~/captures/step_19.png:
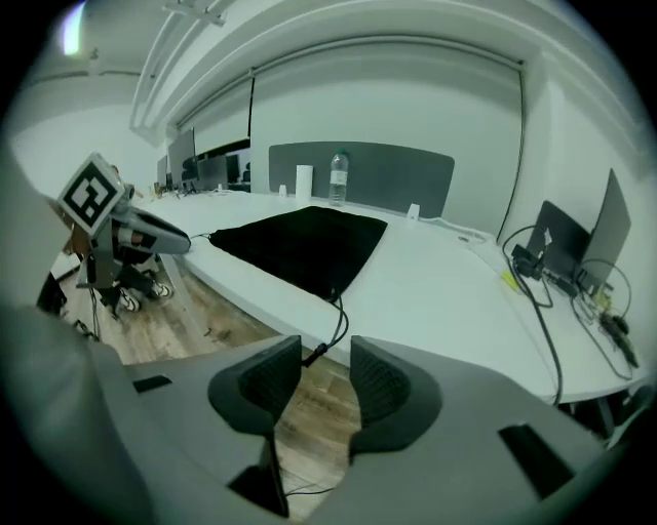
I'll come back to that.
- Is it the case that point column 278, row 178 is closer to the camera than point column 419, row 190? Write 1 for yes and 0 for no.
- 0
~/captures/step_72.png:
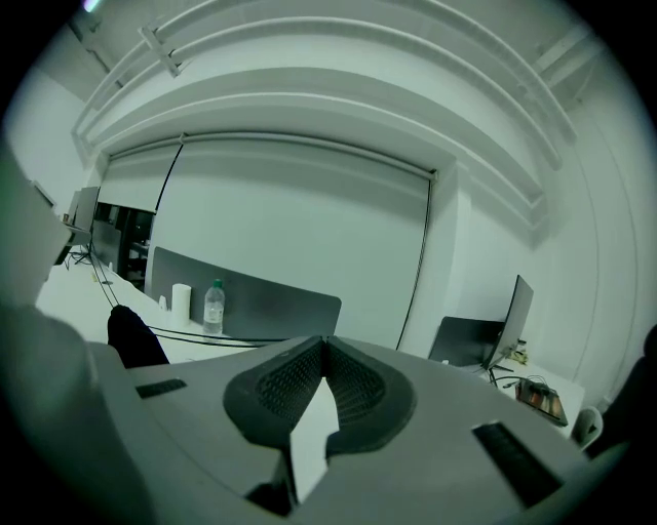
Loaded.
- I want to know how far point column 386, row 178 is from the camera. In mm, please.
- 782mm
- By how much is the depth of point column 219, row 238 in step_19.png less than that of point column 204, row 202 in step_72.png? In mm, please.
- 503mm
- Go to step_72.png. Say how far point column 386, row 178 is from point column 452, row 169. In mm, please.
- 369mm
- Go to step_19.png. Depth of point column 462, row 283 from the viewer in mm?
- 196mm
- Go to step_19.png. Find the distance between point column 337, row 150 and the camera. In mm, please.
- 504mm
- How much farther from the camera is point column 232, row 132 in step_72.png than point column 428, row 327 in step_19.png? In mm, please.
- 600mm
